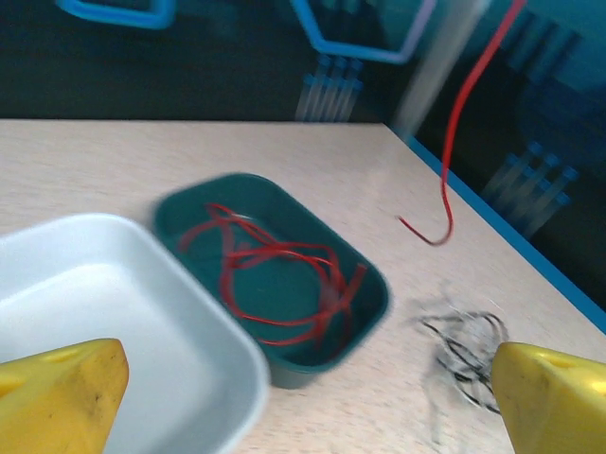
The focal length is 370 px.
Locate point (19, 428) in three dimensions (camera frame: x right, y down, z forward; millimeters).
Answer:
(-48, 34, 61)

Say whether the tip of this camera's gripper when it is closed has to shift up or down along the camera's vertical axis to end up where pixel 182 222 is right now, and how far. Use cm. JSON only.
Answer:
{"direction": "up", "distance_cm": 3.9}

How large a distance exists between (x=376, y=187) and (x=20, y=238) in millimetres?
503

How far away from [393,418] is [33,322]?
0.337 m

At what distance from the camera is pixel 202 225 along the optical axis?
0.445m

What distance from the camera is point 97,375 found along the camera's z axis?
82 millimetres

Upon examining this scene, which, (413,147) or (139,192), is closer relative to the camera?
(139,192)

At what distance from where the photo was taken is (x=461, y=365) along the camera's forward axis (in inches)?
16.41

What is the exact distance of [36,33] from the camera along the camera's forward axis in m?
0.453

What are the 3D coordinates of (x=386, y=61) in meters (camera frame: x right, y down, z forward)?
(0.169, -0.331, 0.737)

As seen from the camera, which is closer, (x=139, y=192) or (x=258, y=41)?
(x=139, y=192)

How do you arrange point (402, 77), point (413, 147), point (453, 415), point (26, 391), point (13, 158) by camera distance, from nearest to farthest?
point (26, 391) < point (453, 415) < point (13, 158) < point (402, 77) < point (413, 147)

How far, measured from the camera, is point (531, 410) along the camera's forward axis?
78 millimetres

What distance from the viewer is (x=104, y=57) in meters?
0.504

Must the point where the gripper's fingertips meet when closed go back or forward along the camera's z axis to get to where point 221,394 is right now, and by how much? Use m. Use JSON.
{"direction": "forward", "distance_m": 0.224}

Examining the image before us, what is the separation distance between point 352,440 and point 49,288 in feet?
1.013

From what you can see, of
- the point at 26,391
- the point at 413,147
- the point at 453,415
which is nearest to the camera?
the point at 26,391

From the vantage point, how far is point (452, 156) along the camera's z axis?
79.0cm

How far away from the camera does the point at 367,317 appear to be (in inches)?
15.38

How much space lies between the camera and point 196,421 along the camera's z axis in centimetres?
29.8

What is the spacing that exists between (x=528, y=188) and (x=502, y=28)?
292mm

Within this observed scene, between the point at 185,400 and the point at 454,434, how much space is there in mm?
258

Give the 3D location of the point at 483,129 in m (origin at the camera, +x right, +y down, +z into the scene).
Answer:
(0.356, -0.192, 0.723)

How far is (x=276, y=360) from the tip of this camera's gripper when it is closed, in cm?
20.8

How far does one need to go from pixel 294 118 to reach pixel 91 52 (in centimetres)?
35.7

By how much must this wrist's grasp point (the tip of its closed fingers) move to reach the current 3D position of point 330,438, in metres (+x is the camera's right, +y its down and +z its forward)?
(0.023, 0.151, 0.227)

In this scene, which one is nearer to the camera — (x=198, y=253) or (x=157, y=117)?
(x=198, y=253)
